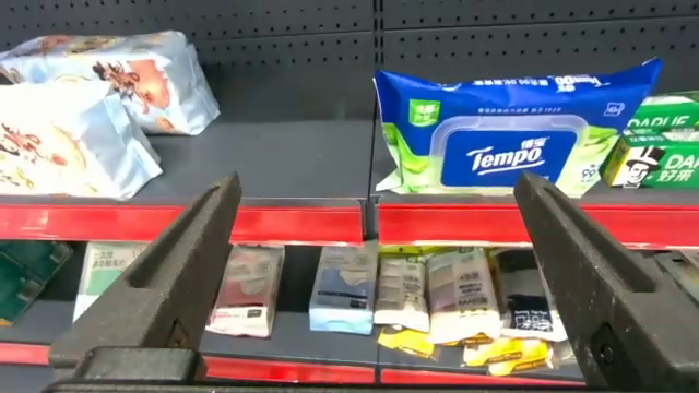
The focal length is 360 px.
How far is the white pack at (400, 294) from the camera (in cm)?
67.4
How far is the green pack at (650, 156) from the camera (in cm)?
30.4
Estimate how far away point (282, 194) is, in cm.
35.6
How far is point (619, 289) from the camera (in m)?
0.08
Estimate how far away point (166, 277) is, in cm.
8.2
